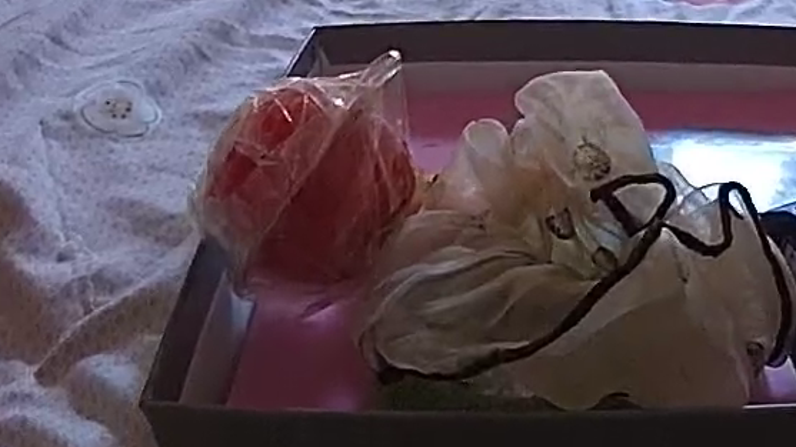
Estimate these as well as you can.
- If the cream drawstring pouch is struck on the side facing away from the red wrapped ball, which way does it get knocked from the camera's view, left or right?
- left
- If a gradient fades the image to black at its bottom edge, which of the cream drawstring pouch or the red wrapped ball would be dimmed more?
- the cream drawstring pouch
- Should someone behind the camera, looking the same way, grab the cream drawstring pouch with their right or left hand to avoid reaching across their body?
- right
